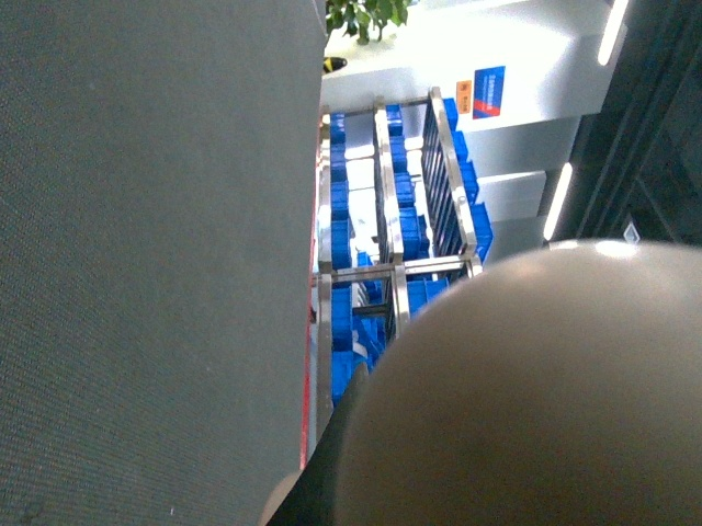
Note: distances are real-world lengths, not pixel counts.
[request] I'd like to know the distance between pixel (260, 81) and pixel (516, 393). Answer in a sentence.
[reply] I get 61.6 cm.
[request] For pixel (516, 393) and pixel (44, 166), whose distance to the camera is larger? Answer in a sentence.
[reply] I think pixel (44, 166).
[request] From the camera, how far is pixel (260, 81)? Answer in a sentence.
[reply] It's about 59.2 cm away.
[request] distance camera pixel (134, 340)
Tell me briefly.
[reply] Depth: 26.3 cm.
[request] From where the camera is, is pixel (123, 35) the more distant one compared to pixel (466, 488)?
[reply] Yes
[request] Distance of pixel (123, 83) from the lens? Tell me briefly.
[reply] Around 27.8 cm.
